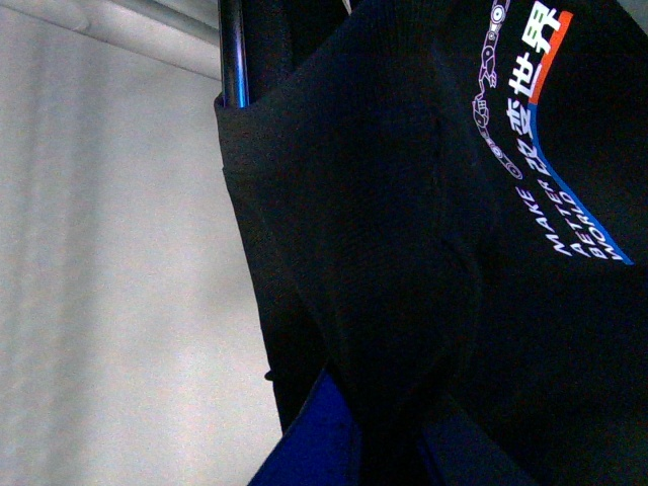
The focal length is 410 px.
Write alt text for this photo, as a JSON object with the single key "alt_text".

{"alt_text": "Close-up of dark fabric with printed text and a small line drawing, in front of a pale grey surface"}

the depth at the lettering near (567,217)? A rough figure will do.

The camera is 11 inches from the lettering near (567,217).

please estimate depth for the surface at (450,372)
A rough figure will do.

It's about 3 inches away.

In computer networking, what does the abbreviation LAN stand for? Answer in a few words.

Local area network

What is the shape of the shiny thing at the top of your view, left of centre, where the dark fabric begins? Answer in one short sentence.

It is long, narrow and straight, like a rod or tube.

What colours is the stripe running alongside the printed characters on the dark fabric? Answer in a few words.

Red and blue

